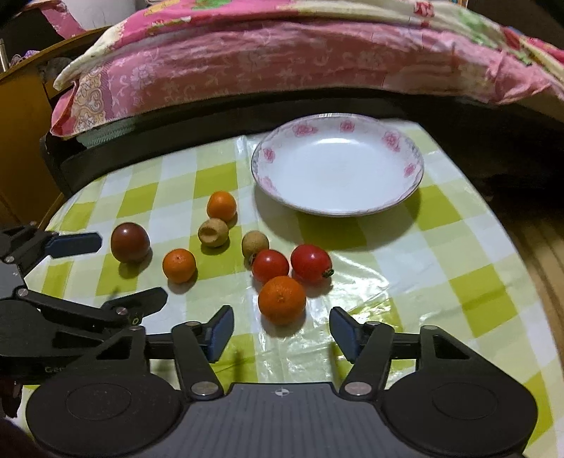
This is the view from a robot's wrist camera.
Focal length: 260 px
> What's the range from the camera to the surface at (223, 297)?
About 8.3 in.
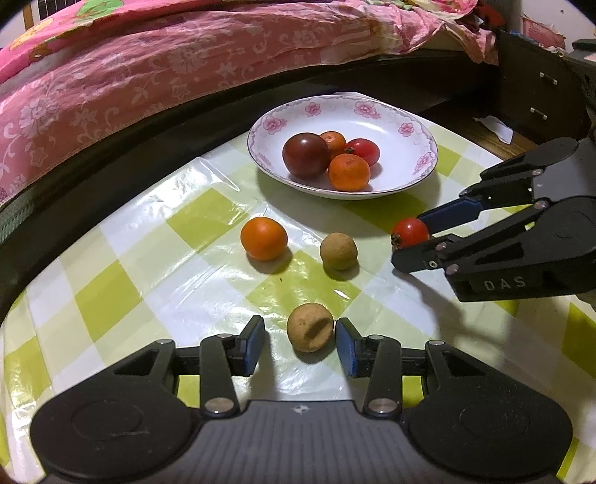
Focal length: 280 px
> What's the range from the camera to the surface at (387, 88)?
About 17.4 in.
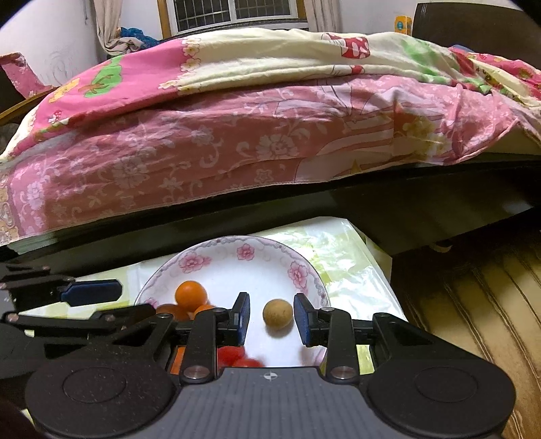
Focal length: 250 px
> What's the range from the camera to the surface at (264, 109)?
About 9.3 in.
